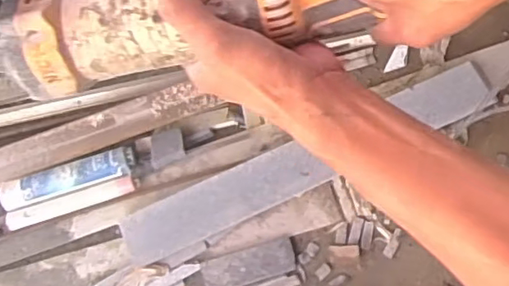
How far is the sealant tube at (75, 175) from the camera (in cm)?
110.5
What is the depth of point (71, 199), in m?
1.089
